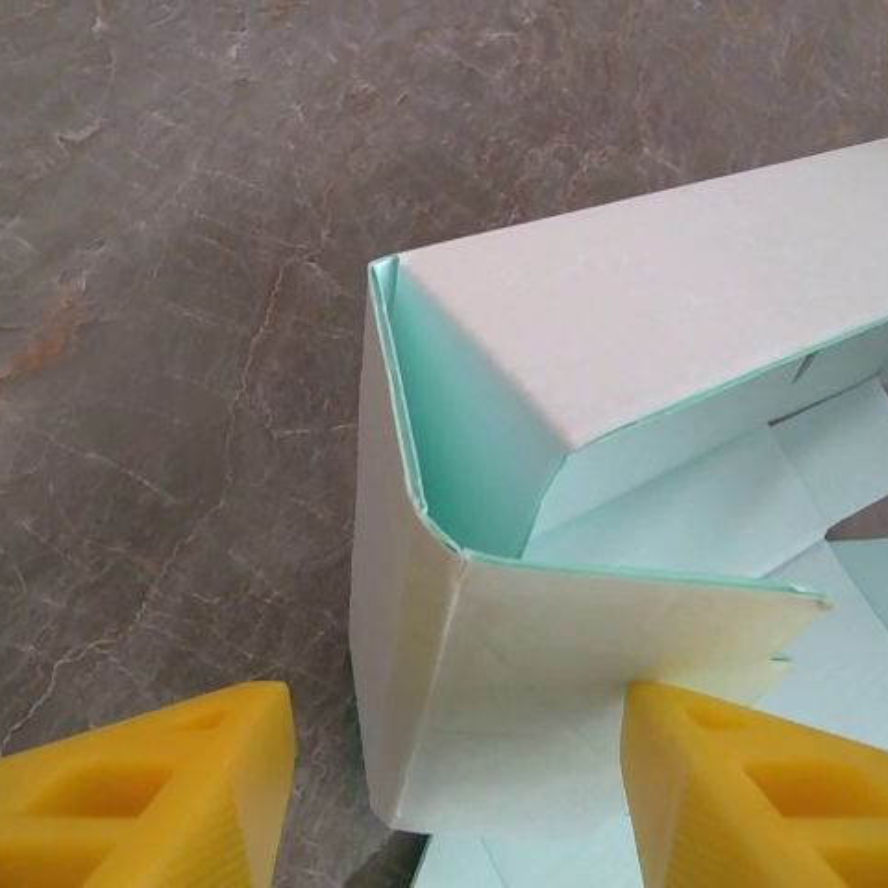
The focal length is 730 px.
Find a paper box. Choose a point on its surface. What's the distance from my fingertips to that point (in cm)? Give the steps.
Where the fingertips would meet: pixel (457, 715), depth ≈ 9.4 cm
Paper box: pixel (628, 411), depth ≈ 8.1 cm
Forward = object depth − fingertip depth = 8.1 − 9.4 = -1.3 cm
Right of the fingertips ≈ 1.9 cm
Down from the fingertips ≈ -3.9 cm
Total distance = √(forward² + right² + down²) = √((-1.3)² + 1.9² + (-3.9)²) = 4.5 cm
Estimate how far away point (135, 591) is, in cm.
15.3
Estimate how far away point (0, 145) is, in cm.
18.4
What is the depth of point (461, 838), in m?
0.154
